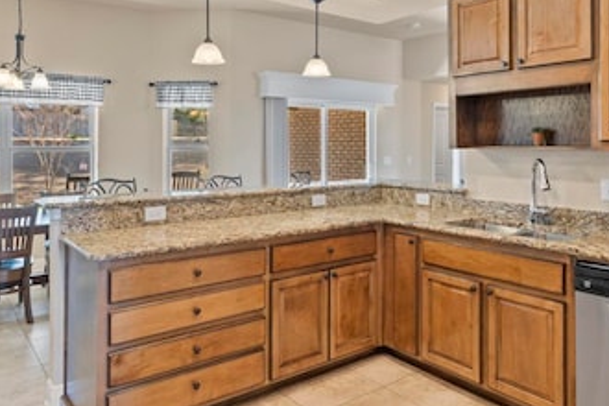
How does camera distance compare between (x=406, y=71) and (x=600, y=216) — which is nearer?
(x=600, y=216)

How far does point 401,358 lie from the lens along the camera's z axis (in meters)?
3.40

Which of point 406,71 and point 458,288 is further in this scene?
point 406,71

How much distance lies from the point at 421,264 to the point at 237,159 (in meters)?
3.48

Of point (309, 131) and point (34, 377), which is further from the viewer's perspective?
point (309, 131)

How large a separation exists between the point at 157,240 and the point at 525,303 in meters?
1.83

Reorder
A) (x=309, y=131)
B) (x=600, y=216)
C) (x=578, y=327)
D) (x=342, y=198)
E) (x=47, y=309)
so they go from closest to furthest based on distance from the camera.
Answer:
1. (x=578, y=327)
2. (x=600, y=216)
3. (x=342, y=198)
4. (x=47, y=309)
5. (x=309, y=131)

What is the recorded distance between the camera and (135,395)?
8.07 ft

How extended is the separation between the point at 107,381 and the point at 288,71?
4752 mm

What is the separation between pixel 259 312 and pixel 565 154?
2.00 metres

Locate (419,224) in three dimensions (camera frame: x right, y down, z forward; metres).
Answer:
(0.69, 0.11, 3.10)

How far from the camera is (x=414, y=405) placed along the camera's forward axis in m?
2.88

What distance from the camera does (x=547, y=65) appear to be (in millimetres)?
2751

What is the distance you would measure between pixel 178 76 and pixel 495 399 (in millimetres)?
4725

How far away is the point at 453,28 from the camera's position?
10.6ft

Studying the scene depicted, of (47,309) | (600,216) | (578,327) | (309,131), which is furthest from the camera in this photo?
(309,131)

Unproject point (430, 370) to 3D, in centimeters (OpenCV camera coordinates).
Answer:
(76, 98, 321)

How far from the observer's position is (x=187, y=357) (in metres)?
2.59

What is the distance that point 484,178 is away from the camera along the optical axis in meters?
3.45

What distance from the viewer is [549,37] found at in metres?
2.71

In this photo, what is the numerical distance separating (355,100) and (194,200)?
4.38m

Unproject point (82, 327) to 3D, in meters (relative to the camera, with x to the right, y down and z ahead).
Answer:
(-1.05, 0.57, 2.53)

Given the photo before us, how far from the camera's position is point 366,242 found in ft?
10.7
